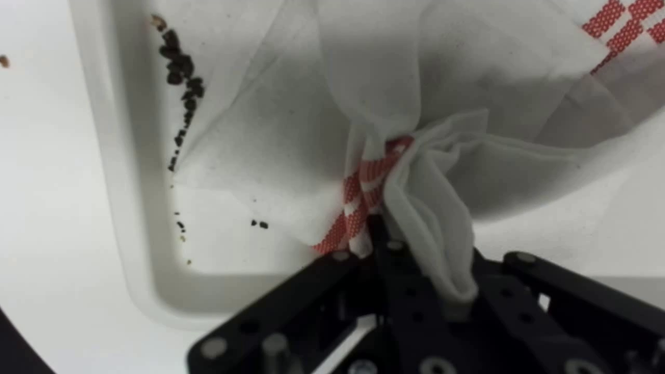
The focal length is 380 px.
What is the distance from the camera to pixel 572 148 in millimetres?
166

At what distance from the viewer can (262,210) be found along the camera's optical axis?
7.09 inches

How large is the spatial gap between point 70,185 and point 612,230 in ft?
0.998

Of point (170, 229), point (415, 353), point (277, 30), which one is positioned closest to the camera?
point (415, 353)

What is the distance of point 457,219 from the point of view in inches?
5.00

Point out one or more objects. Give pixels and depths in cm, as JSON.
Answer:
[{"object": "towel", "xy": [291, 135], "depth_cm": 16.1}, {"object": "tray", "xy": [101, 119], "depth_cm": 16.1}]

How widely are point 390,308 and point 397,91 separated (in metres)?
0.089

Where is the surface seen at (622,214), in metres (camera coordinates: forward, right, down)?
(0.228, 0.173, 0.016)

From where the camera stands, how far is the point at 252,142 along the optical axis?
161mm

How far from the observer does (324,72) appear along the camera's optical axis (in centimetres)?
14.7

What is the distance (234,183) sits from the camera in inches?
6.71

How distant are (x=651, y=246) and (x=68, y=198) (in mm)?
342

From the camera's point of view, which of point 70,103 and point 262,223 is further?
point 262,223

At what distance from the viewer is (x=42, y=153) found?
0.580 feet

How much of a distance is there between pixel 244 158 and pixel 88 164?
0.265ft

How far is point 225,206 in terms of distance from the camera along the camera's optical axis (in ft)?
0.659

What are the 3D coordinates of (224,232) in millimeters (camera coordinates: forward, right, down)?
(210, -60, 25)
